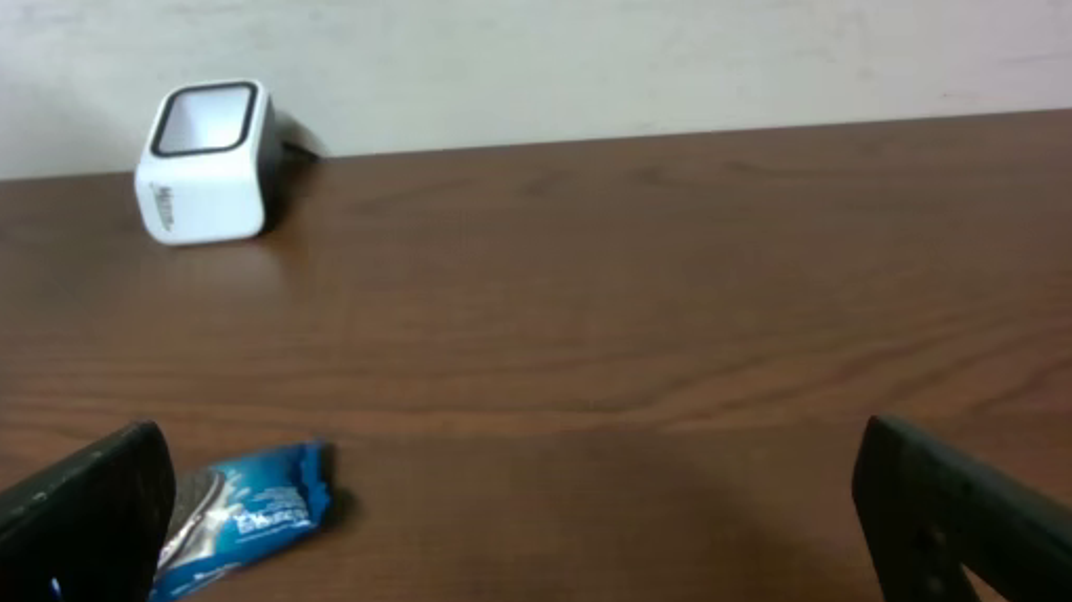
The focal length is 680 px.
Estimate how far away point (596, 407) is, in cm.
33.6
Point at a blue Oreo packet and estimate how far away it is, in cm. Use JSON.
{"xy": [250, 502], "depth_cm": 26.6}
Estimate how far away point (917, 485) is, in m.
0.082
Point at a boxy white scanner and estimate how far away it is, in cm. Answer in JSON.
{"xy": [208, 166], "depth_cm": 48.1}
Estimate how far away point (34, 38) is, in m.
0.578
